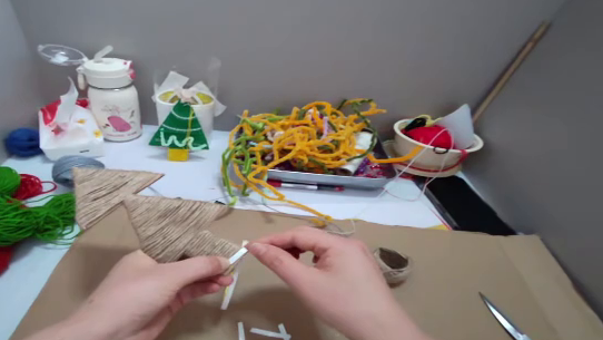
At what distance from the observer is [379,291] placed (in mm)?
243

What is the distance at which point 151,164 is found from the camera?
1.787 feet

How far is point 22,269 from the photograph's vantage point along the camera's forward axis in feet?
1.081

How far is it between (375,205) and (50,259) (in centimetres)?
45.6

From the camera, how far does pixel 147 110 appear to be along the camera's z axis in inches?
22.81

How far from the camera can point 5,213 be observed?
12.24 inches

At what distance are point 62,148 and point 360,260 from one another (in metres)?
0.495

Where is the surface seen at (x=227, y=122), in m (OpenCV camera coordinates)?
(-0.140, -0.118, 0.626)

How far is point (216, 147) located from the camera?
61.4 cm

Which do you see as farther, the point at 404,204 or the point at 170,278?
the point at 404,204

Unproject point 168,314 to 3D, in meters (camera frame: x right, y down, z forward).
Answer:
(-0.107, 0.155, 0.260)

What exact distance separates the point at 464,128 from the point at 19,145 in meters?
0.737

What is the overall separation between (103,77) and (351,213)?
0.470m

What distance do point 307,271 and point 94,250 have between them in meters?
0.265

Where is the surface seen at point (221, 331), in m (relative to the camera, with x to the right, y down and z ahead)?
(-0.079, 0.210, 0.325)

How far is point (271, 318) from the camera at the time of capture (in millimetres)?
347

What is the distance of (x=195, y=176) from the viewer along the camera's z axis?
54.5cm

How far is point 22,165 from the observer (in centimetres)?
48.6

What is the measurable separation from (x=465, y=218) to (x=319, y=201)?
240mm
